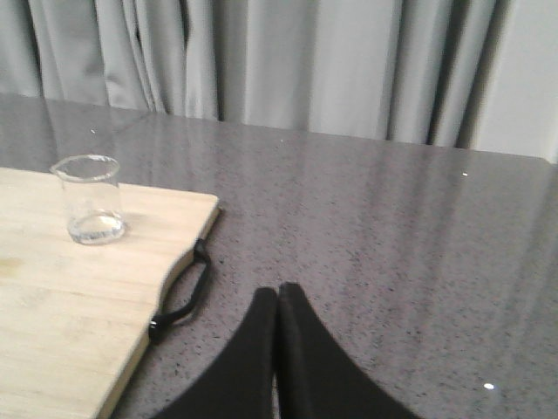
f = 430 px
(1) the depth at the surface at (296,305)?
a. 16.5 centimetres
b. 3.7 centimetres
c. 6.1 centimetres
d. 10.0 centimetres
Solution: d.
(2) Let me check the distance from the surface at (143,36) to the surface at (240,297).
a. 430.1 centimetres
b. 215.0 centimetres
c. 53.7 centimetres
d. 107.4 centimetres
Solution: c.
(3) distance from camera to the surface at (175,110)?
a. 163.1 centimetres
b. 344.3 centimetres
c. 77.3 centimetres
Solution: c.
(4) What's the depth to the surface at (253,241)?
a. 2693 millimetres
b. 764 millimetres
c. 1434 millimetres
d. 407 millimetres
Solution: d.
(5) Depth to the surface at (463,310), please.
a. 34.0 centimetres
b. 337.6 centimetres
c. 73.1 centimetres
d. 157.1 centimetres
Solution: a.
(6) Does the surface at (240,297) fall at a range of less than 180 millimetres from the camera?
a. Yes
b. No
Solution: b.
